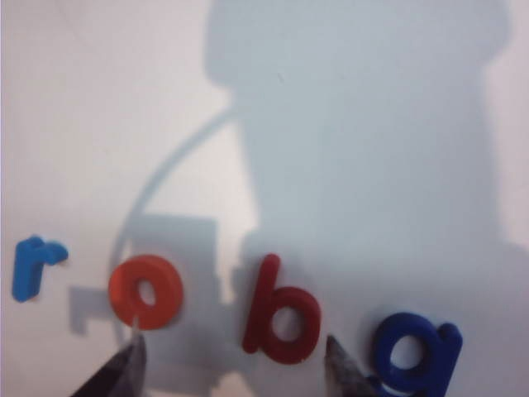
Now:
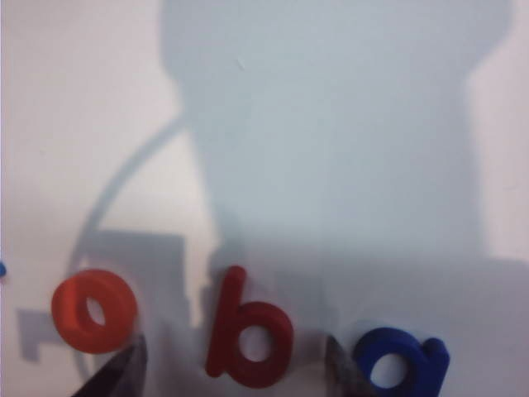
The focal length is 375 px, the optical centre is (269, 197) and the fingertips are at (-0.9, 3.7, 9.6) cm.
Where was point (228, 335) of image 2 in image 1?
[263, 315]
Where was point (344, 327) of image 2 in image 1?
[367, 310]
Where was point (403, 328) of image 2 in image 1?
[421, 314]
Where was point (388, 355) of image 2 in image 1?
[406, 336]
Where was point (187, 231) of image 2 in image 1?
[231, 219]
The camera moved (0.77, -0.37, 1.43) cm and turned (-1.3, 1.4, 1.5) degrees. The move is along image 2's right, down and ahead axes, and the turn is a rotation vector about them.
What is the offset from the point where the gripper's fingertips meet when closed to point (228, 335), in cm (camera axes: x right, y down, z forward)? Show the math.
Same point in image 1: (263, 315)
Lens distortion: small
Corrected for the turn = (263, 315) rotated by (1.3, -1.4, -1.5) degrees = (257, 306)
Parallax in x = 257 - 228 = 29 px
Pixels from centre = 257 - 269 = -12 px
Depth = (focal length × move right - pixels from centre × move ahead) / parallax = (375 × 0.77 - (-12) × 1.43) / 29 = (288.75 - (-17.16)) / 29 = 305.91 / 29 = 10.5 cm
Right of the camera = (x - centre x) × depth / focal length = (228 - 269) × 10.5 / 375 = -1.1 cm
Down from the camera = (y - centre y) × depth / focal length = (335 - 197) × 10.5 / 375 = 3.9 cm
From the fingertips = (right, down, depth) - fingertips = (-1.1, 3.9, 10.5) - (-0.9, 3.7, 9.6) = (-0.2, 0.2, 0.9) cm
Between the fingers? maybe
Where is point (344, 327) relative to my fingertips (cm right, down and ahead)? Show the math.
Same point in image 1: (367, 310)
Lens distortion: small
Corrected for the turn = (367, 310) rotated by (1.3, -1.4, -1.5) degrees = (359, 298)
Parallax in y = 298 - 327 = -29 px
Pixels from centre = 298 - 197 = 101 px
Depth = (focal length × move down - pixels from centre × move ahead) / parallax = (375 × (-0.37) - 101 × 1.43) / (-29) = (-138.75 - 144.43) / (-29) = -283.18 / (-29) = 9.8 cm
Right of the camera = (x - centre x) × depth / focal length = (344 - 269) × 9.8 / 375 = 2.0 cm
Down from the camera = (y - centre y) × depth / focal length = (327 - 197) × 9.8 / 375 = 3.4 cm
From the fingertips = (right, down, depth) - fingertips = (2.0, 3.4, 9.8) - (-0.9, 3.7, 9.6) = (2.9, -0.3, 0.2) cm
Between the fingers? maybe
